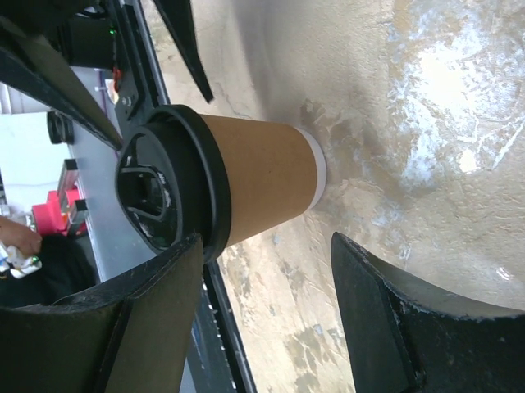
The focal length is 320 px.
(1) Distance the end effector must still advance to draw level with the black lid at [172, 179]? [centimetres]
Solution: ~1.8cm
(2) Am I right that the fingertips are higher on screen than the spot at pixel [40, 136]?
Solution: no
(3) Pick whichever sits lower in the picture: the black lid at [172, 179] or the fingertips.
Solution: the fingertips
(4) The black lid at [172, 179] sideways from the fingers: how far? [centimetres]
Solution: 4.2cm left
